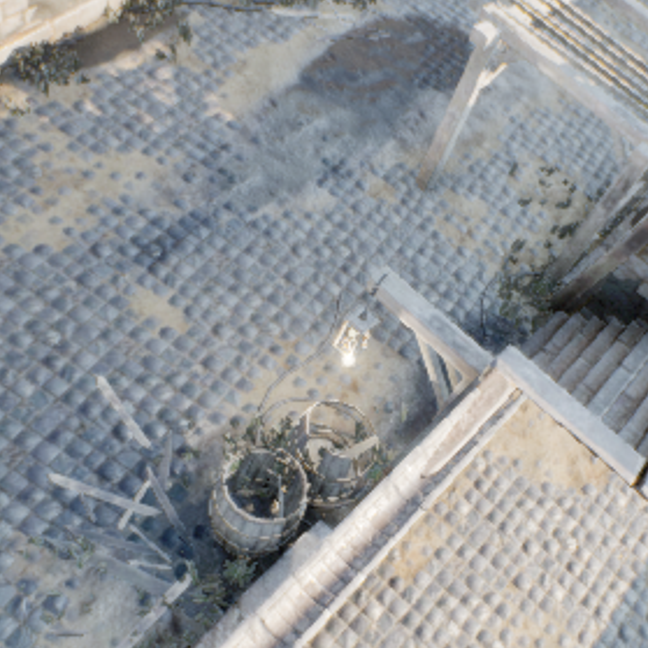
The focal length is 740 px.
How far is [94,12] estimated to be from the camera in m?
13.4

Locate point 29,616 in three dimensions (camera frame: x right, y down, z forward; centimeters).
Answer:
(-303, 305, 757)

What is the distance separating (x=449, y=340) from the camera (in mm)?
7213

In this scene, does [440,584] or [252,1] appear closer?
[440,584]

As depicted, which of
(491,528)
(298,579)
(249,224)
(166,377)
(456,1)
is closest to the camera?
(298,579)

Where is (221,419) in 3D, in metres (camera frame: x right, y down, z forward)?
(-1.27, 1.26, 9.50)

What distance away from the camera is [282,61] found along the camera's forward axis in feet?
46.7

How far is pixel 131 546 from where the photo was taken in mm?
8232

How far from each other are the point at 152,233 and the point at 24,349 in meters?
2.57

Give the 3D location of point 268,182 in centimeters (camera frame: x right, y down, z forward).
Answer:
(-83, -214, 1229)

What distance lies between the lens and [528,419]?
6516mm

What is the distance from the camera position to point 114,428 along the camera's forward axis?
29.8ft

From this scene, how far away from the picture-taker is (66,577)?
7.89 meters

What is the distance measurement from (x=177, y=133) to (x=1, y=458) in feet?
19.9

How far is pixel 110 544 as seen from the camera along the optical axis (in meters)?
8.20

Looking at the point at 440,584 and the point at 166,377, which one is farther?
the point at 166,377

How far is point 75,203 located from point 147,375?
9.73 ft

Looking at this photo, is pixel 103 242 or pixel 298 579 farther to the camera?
pixel 103 242

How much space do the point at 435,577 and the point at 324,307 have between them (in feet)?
19.9

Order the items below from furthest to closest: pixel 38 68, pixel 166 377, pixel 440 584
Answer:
pixel 38 68 > pixel 166 377 > pixel 440 584

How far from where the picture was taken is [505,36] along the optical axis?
10.8m

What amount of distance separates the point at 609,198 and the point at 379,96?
5.23 m

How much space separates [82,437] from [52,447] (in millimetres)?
345
